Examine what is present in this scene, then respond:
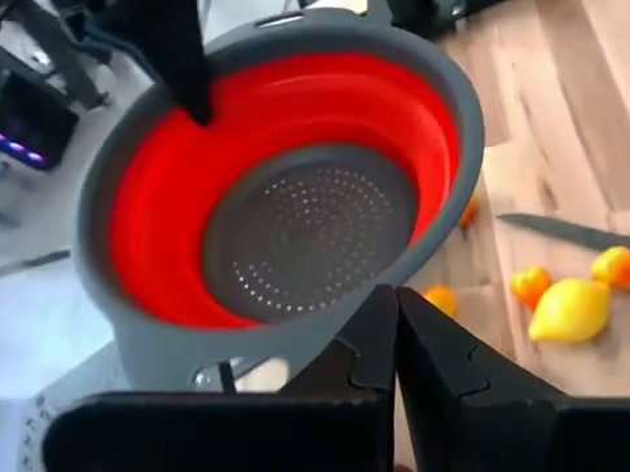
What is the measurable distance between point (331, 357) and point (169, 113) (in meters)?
0.231

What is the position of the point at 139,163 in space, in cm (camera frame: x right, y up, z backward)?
(-9.9, 4.2, -25.4)

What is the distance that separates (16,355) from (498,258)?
2784 millimetres

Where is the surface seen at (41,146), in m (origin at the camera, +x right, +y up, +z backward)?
(-1.903, 0.629, -3.159)

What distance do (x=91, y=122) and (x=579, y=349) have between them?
3.637m

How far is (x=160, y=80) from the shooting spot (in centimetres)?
24.7

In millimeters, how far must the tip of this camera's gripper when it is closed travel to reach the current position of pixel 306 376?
50

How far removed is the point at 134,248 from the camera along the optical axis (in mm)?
235

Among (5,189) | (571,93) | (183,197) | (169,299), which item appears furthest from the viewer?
(5,189)

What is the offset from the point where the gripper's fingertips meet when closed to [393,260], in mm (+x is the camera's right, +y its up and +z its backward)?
(19, 8, -104)

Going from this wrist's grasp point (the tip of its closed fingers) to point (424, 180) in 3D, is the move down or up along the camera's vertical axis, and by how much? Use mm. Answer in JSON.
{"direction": "up", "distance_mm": 49}

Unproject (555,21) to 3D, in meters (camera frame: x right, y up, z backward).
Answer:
(0.260, 0.232, -0.433)

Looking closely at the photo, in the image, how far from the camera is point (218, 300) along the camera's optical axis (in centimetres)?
23.2

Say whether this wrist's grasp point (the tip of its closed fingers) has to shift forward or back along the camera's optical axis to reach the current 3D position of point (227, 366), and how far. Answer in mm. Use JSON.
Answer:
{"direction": "forward", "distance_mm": 50}

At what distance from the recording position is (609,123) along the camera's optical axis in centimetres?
35.4

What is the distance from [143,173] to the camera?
0.254 m

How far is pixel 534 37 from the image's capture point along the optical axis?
1.440 feet

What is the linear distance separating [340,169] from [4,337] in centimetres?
299.4

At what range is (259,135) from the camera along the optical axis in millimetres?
274

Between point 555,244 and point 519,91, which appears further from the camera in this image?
point 519,91

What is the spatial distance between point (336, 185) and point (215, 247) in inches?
3.12

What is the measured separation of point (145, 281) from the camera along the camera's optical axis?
8.80 inches

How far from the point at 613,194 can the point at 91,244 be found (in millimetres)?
374

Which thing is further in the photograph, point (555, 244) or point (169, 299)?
point (555, 244)

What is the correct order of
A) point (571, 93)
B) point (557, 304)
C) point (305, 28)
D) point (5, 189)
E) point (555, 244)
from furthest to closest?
point (5, 189) → point (571, 93) → point (555, 244) → point (557, 304) → point (305, 28)

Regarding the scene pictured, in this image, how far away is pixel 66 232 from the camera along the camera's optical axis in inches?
108.66

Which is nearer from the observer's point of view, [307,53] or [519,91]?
[307,53]
